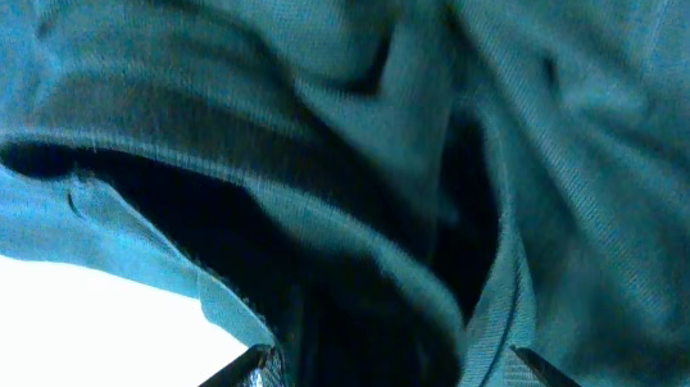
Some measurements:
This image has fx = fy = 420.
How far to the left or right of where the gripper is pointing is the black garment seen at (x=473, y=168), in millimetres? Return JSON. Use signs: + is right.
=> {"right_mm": 24}
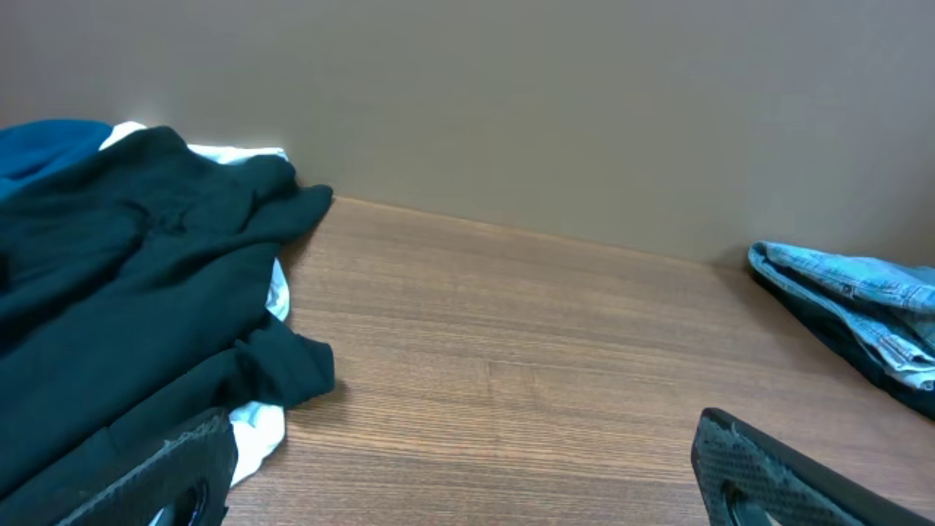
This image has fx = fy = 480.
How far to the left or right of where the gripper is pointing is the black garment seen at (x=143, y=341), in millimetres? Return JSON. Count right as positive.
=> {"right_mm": -184}
